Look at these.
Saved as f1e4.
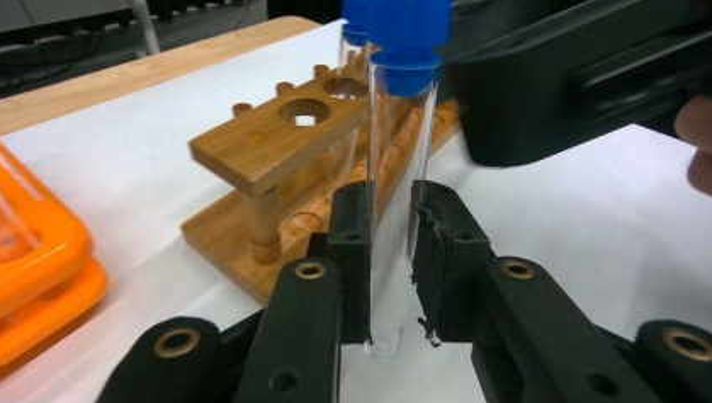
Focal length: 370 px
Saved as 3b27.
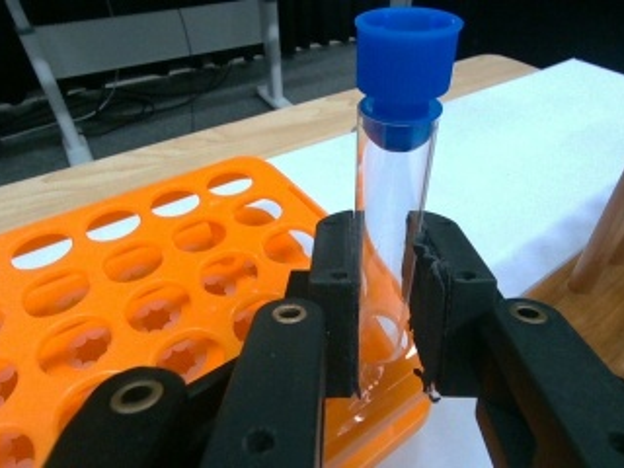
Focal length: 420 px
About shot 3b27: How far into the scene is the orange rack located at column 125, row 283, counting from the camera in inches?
5.3 in, roughly.
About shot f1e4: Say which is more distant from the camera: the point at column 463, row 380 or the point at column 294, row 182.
I'd go with the point at column 294, row 182.
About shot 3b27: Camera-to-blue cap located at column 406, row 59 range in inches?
Roughly 2.1 in.
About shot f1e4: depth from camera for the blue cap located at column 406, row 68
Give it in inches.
2.4 in, roughly.
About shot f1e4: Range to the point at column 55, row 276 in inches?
I'd estimate 5.7 in.
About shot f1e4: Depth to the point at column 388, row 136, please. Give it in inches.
Depth: 2.7 in.
